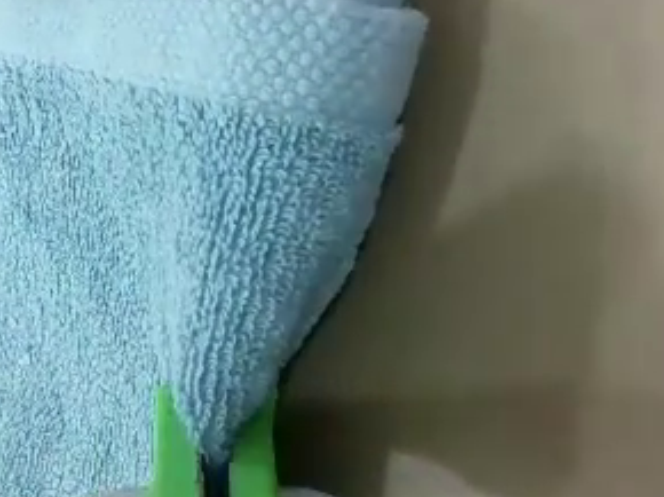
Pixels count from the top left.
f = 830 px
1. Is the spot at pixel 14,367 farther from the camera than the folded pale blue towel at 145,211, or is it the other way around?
Of the spot at pixel 14,367 and the folded pale blue towel at 145,211, the more distant from the viewpoint is the spot at pixel 14,367.
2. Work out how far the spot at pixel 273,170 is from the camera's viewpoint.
The spot at pixel 273,170 appears at a camera distance of 4.9 in.
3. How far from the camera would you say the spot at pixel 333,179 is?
The z-distance from the camera to the spot at pixel 333,179 is 4.9 in.
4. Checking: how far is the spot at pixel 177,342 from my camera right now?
The camera's distance to the spot at pixel 177,342 comes out to 5.4 in.
